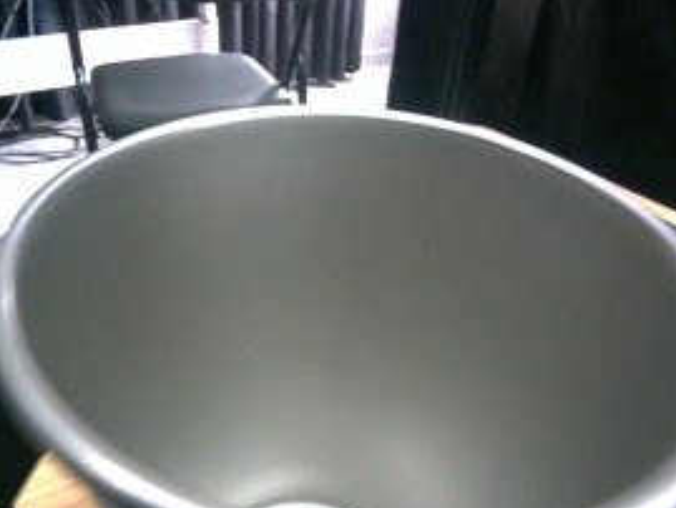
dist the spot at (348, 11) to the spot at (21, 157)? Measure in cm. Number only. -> 136.8
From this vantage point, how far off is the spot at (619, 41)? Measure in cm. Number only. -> 120.1
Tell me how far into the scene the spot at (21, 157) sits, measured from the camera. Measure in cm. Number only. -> 167.5
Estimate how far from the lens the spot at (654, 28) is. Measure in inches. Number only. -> 44.8
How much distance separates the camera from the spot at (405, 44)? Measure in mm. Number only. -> 1359
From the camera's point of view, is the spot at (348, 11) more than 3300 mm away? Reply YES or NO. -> NO.
